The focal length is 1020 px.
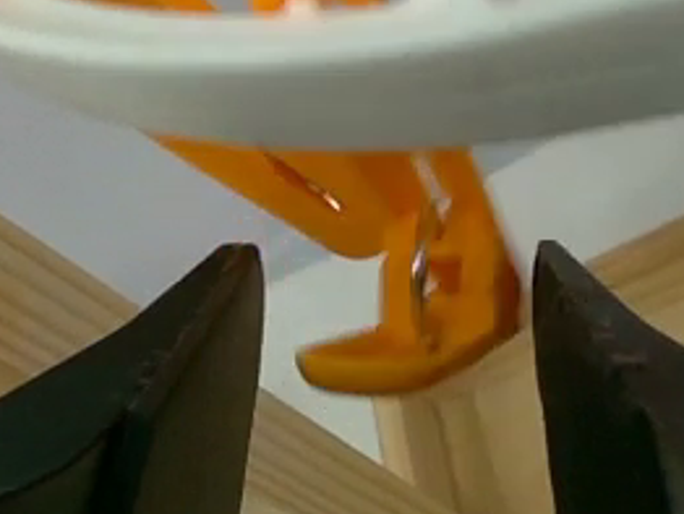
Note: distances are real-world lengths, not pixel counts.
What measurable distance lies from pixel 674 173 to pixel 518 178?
0.325 ft

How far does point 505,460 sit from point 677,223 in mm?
152

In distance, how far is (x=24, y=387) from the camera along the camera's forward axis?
96 mm

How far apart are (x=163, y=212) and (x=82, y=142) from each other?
82 millimetres

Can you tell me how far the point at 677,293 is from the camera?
52.4 centimetres

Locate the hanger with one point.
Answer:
(580, 45)

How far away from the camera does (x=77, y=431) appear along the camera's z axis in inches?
3.29

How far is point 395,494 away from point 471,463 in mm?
123

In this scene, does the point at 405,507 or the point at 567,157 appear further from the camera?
the point at 567,157

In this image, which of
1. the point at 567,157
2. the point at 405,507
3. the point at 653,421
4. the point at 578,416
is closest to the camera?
the point at 653,421

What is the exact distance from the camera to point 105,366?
0.100m

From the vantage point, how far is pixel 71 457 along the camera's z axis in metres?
0.076

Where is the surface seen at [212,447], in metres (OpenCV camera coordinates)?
(-0.014, 0.021, 0.117)

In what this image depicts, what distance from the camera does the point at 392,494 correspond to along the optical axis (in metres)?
0.435

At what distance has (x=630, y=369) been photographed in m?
0.096

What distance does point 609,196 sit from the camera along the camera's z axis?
58.9 cm

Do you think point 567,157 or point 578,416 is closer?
point 578,416

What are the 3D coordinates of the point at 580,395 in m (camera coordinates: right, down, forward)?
(0.025, 0.014, 0.107)
